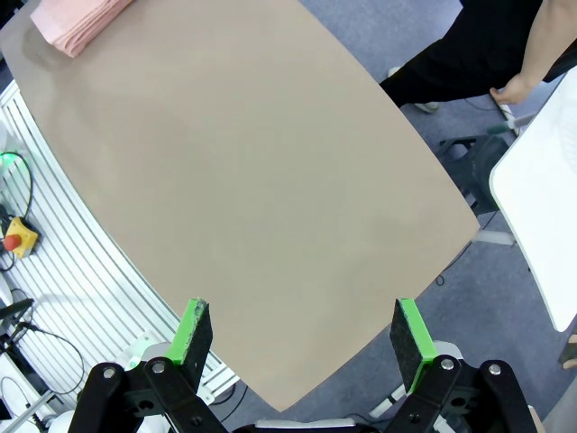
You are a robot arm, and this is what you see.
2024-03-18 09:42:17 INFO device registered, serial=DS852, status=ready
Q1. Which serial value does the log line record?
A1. The serial value recorded is DS852.

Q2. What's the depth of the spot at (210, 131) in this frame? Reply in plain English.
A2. The spot at (210, 131) sits 22.9 inches from the camera.

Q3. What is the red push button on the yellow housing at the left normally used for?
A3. Stopping a machine in an emergency

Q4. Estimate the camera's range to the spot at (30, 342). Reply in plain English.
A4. The distance between the camera and the spot at (30, 342) comes out to 26.2 inches.

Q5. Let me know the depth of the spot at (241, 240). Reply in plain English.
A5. The distance between the camera and the spot at (241, 240) comes out to 23.4 inches.

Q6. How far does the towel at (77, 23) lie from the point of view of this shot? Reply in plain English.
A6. The estimated depth of the towel at (77, 23) from the camera is 18.8 inches.

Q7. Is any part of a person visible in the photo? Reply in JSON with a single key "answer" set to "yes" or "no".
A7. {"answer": "yes"}

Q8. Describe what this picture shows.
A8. A wide view looks down past two black and green gripper fingers at a mostly bare tan tabletop with a folded pink cloth at one corner, while a person in dark clothing is partly visible at the upper right.

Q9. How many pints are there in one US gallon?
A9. Eight pints

